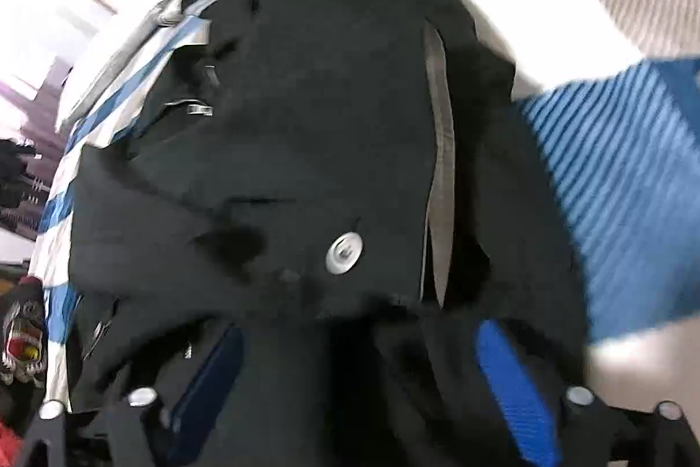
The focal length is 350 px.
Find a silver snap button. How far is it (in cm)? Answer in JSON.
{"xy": [344, 253], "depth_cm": 15.5}
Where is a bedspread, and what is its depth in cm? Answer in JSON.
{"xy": [649, 194], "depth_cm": 11.4}
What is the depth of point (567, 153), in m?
0.147
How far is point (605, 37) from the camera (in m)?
0.154
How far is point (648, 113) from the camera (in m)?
0.127
